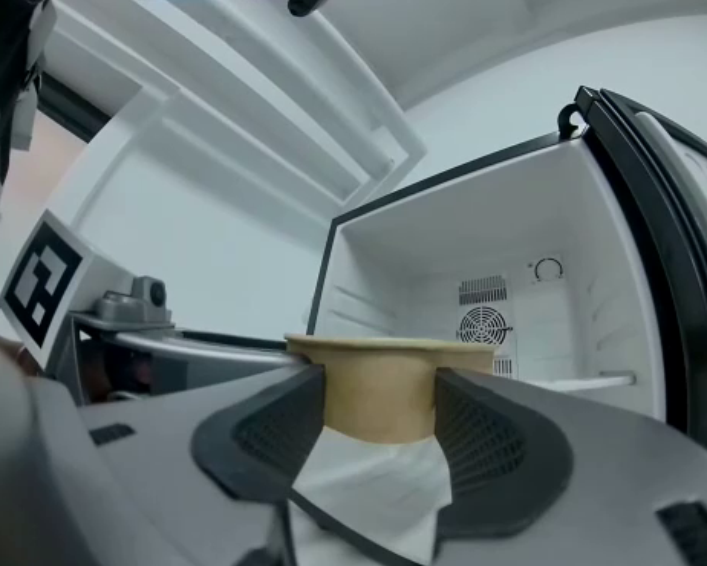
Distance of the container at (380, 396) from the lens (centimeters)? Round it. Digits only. 11
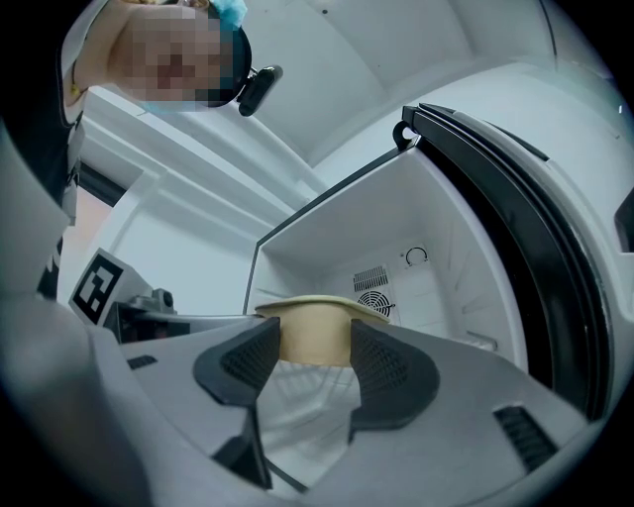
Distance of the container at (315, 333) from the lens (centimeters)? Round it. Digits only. 10
